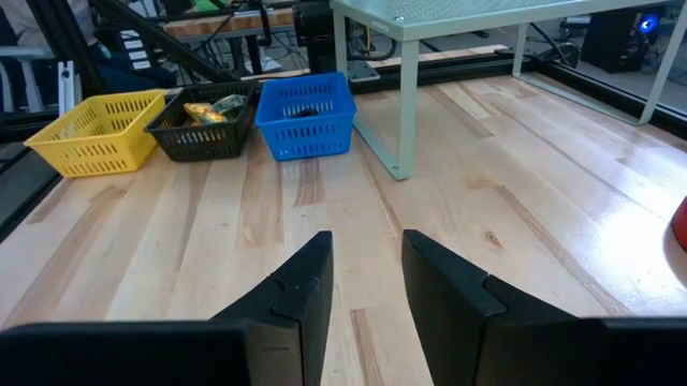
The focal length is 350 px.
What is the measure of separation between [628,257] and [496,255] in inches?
3.76

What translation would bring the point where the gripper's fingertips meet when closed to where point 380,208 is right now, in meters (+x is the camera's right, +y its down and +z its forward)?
(0.025, -0.002, 0.226)

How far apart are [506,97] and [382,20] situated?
297mm

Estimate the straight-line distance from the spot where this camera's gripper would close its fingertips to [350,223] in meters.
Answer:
0.212

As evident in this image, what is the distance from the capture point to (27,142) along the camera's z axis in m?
0.387

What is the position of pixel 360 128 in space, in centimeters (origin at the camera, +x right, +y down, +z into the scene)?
(2.3, -8.5, 47.2)

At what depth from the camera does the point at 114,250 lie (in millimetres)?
315

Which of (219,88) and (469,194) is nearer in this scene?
(469,194)

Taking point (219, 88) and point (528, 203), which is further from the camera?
point (219, 88)

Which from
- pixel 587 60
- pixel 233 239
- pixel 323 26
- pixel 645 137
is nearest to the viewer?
pixel 233 239

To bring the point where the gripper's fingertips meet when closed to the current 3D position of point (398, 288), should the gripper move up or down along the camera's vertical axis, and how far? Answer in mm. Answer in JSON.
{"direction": "down", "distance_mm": 53}

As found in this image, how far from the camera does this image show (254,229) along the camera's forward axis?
0.324m

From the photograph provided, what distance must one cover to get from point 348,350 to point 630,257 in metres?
0.223

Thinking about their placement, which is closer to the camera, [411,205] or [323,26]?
[411,205]

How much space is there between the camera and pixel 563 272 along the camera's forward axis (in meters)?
0.256

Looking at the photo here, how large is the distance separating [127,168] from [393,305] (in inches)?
14.21

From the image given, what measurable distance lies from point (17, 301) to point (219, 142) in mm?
232

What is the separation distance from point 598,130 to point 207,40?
140.9cm

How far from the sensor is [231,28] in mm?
1390

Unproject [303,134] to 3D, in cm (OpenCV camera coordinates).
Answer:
(-4.4, -6.4, 39.6)

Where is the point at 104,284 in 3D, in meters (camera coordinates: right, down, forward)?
(-0.193, 0.076, 0.282)

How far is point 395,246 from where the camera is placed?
11.55 inches

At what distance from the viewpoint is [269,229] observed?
1.059 feet

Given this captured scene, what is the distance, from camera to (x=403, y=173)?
0.362 metres

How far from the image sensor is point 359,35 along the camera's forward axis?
525 mm

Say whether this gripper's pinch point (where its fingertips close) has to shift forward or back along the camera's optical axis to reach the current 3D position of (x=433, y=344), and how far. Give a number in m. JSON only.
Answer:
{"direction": "back", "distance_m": 0.024}

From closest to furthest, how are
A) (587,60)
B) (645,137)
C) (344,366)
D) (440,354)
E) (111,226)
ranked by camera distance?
(440,354)
(344,366)
(111,226)
(645,137)
(587,60)
